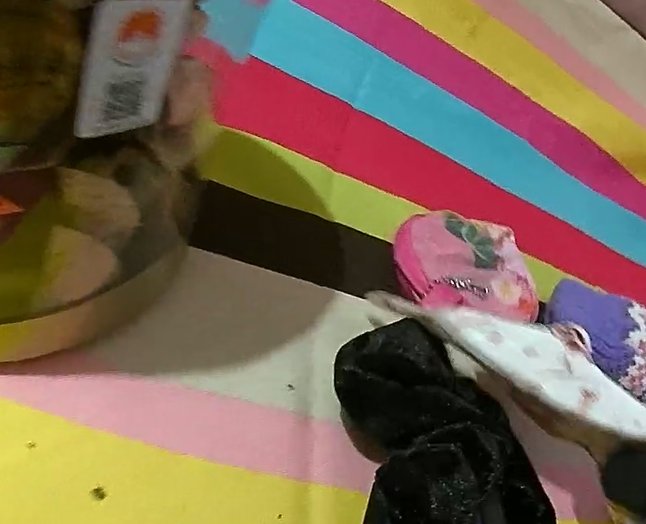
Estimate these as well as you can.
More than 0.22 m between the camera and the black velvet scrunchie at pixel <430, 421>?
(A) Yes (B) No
B
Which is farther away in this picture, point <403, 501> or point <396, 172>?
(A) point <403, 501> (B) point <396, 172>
B
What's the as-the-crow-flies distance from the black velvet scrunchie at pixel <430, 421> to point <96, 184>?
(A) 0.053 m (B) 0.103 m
B
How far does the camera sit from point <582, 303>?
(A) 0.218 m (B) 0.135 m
A
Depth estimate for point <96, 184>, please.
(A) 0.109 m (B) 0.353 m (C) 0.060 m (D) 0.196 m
A
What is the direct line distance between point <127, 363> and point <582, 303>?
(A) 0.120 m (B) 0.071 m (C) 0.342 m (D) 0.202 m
D
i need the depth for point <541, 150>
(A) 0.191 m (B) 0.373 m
B
